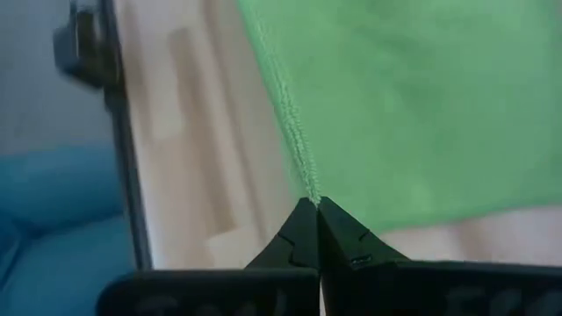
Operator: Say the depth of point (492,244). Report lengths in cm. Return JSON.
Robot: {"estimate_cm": 19.3}
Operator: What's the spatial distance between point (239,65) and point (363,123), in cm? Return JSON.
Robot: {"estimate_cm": 13.0}
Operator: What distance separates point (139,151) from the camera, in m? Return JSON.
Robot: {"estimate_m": 0.272}
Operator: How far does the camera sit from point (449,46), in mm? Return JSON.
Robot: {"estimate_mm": 227}
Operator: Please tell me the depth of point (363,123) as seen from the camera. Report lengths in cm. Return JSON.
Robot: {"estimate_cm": 22.5}
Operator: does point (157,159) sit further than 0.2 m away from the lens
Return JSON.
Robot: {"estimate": true}
